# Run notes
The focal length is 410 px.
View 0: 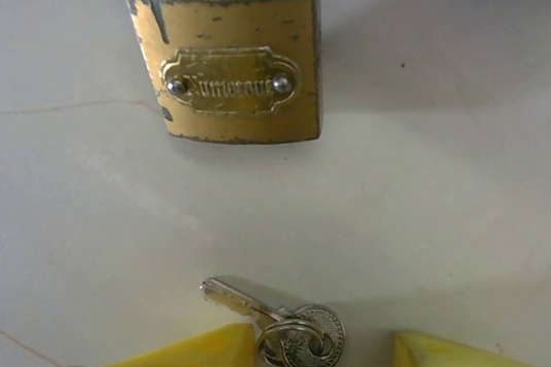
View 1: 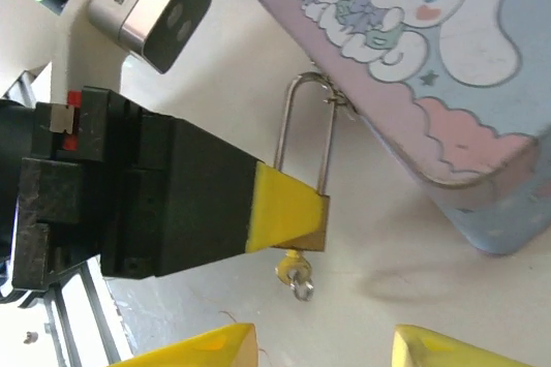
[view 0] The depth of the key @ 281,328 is 9.0 cm.
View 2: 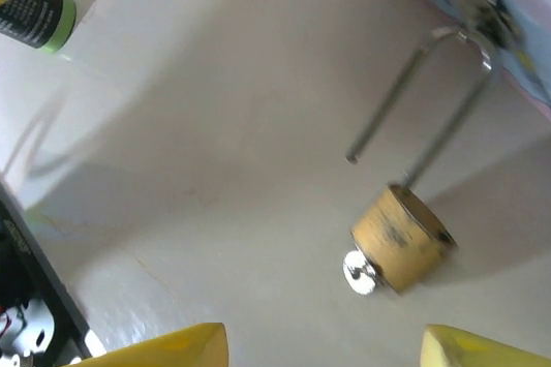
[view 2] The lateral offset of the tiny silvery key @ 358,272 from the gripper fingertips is 1.3 cm to the right.
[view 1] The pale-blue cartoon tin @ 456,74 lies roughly 8.7 cm from the fingertips.
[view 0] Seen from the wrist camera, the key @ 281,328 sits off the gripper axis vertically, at 0.6 cm up.
